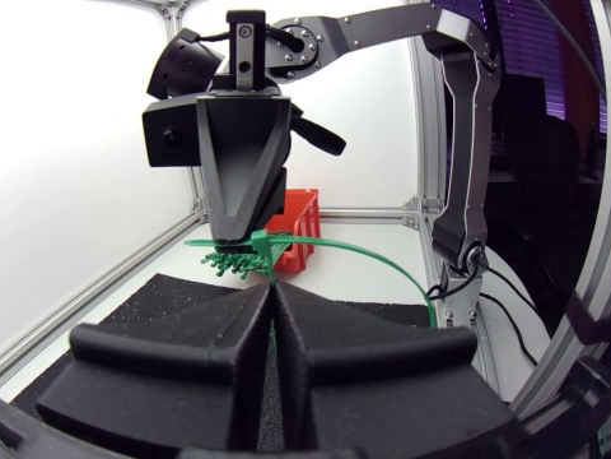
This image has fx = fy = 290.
Query: Point 225,130 is less than 20 cm from camera, true? Write 1 for yes and 0 for no.
Result: 1
Query: When you look at this photo, can you tell me which of the two, point 433,195 or point 335,221, is positioned farther away from the camera that took it?
Result: Point 335,221
Query: What's the distance from my viewpoint to point 476,279?
Result: 37.4 cm
Query: Can you tell if point 214,170 is closer to the camera than point 117,231? Write 1 for yes and 0 for no.
Result: 1
